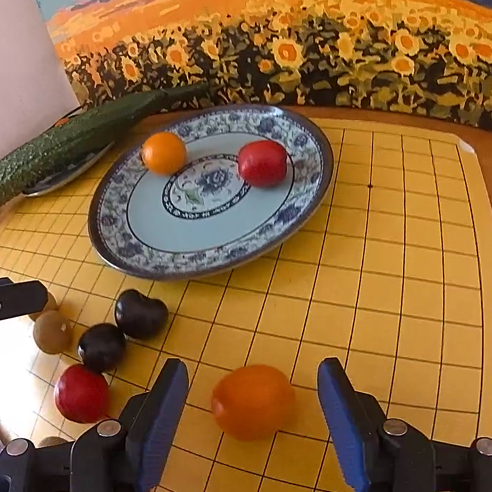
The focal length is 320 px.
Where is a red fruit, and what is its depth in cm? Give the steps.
Position in the image: (263, 160)
Edge pixels: (238, 163), (287, 163)
Apparent span = 287 − 238 = 49 px
Real span ≈ 3.0 cm
Distance = focal length × real span / apparent span = 320 × 3.0 / 49 = 19.6 cm
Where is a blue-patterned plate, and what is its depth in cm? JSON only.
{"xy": [193, 222], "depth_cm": 20.3}
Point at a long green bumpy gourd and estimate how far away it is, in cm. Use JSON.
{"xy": [109, 122], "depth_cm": 24.4}
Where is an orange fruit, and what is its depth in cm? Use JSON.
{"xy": [254, 398], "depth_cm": 11.9}
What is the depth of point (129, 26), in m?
0.23
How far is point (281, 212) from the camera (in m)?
0.19
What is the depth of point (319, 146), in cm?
20.3
